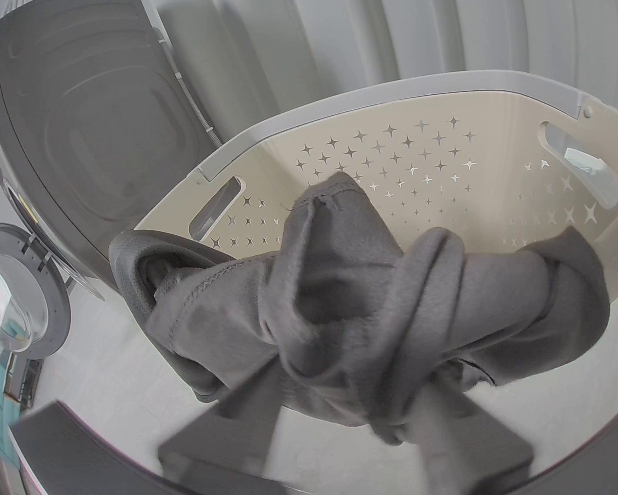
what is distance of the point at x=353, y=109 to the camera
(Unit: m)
0.231 meters
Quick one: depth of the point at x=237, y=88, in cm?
49.8 centimeters
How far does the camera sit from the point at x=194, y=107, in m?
0.415 meters
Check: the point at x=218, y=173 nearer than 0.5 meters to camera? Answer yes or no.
yes
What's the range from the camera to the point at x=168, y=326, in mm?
107 millimeters
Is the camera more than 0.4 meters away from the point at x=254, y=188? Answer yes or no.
no
